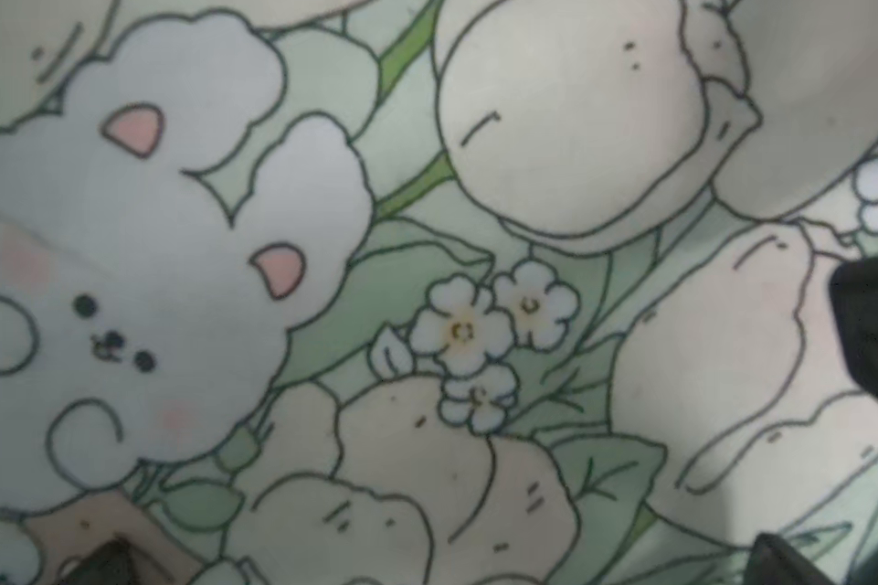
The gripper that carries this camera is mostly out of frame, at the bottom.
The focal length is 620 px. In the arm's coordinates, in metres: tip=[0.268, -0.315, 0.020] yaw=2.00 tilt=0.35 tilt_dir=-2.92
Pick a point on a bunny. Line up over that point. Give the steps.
Bunny: pixel (131, 236)
Where the gripper would land: (437, 544)
Gap right in the picture ~ -0.044 m
Gap up in the picture ~ 0.048 m
Picture right, in the arm's axes = (cos(yaw), sin(yaw)) = (cos(2.00), sin(2.00)) = (-0.416, 0.909)
Picture up, in the arm's axes = (-sin(yaw), cos(yaw)) = (-0.909, -0.416)
Move = gap right * picture right + gap up * picture up = -0.044 * (-0.416, 0.909) + 0.048 * (-0.909, -0.416) = (-0.025, -0.060) m
Goal = tip + move = (0.268, -0.315) + (-0.025, -0.060) = (0.243, -0.375) m
Length of the move = sqrt((-0.025)**2 + (-0.060)**2) = 0.065 m
Lined up before moving (within 0.02 m)? 0.065 >= 0.02, so no
